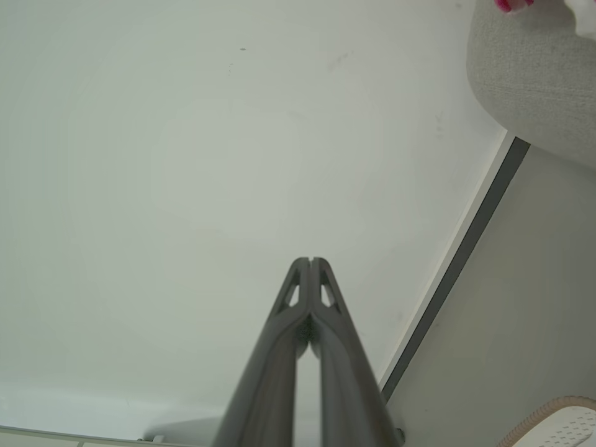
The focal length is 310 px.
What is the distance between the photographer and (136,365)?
2.882 ft

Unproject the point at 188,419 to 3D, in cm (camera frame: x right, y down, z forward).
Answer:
(-38.1, 67.9, 101.2)

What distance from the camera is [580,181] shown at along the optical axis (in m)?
0.485

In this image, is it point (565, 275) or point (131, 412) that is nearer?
point (565, 275)

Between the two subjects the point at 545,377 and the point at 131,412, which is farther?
the point at 131,412

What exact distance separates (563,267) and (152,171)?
0.777 metres

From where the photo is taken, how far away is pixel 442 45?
0.528m

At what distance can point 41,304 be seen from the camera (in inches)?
30.12

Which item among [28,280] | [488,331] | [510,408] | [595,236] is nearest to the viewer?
[595,236]

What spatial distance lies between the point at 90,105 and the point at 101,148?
77 millimetres

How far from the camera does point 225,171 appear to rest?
24.61 inches

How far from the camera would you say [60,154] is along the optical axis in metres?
0.603

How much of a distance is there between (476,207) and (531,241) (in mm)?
133

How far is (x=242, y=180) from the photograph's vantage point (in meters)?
0.633

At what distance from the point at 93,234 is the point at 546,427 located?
0.872 metres

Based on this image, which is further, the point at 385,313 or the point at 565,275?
the point at 385,313

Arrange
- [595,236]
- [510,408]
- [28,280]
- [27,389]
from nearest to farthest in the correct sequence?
[595,236]
[510,408]
[28,280]
[27,389]

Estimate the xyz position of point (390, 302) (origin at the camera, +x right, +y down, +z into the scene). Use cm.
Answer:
(24.4, 20.8, 78.3)

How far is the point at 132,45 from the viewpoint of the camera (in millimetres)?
525

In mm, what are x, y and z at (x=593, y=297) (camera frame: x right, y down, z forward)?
(457, 112, 424)

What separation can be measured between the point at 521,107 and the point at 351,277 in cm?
54.2

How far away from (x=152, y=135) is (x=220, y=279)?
1.137 ft

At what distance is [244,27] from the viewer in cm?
51.6
